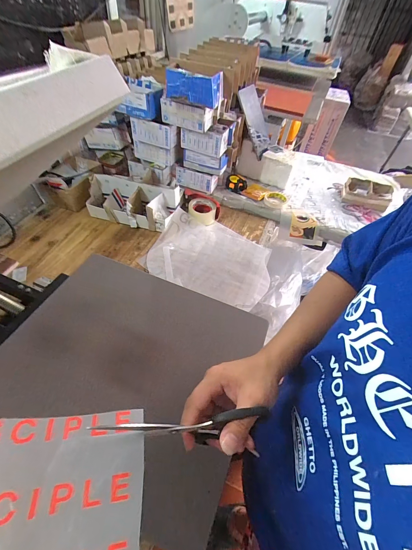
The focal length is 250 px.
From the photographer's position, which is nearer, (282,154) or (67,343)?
(67,343)

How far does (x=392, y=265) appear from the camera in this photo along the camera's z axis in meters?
0.227

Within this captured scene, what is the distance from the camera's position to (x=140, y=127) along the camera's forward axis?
853 millimetres

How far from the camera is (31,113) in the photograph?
0.219 meters

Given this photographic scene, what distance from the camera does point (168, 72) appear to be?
0.697 metres

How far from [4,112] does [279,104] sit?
2.007 m

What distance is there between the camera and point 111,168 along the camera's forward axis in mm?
1000

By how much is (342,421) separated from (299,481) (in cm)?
9.7

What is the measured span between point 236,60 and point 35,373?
0.960 meters

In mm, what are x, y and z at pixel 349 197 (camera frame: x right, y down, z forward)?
(601, -325, 1047)

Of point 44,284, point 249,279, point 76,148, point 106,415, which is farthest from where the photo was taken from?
point 76,148

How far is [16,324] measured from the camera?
1.840ft

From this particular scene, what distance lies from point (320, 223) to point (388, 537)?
3.067ft

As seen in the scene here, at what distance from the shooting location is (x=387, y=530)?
0.164 metres

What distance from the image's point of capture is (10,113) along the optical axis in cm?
20.5

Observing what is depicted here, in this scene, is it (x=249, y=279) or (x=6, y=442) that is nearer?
(x=6, y=442)

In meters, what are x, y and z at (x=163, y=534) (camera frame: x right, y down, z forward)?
(-0.056, 0.338, 0.326)

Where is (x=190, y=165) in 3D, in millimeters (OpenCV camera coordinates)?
(-60, -429, 980)

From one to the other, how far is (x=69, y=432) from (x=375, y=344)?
269mm

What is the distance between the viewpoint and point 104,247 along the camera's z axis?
83.7cm

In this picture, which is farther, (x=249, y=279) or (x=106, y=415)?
(x=249, y=279)

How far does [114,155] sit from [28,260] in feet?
1.829

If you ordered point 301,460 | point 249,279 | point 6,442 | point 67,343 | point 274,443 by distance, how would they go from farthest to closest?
1. point 249,279
2. point 67,343
3. point 274,443
4. point 301,460
5. point 6,442
